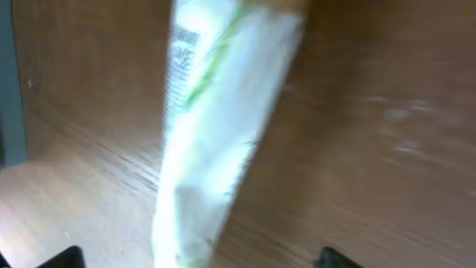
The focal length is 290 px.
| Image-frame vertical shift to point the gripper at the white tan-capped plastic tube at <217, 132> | up |
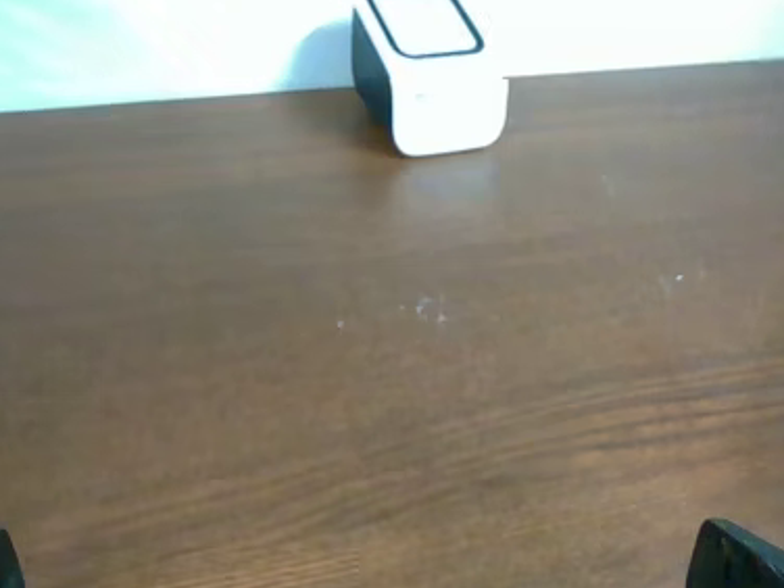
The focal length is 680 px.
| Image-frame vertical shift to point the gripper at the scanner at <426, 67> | up |
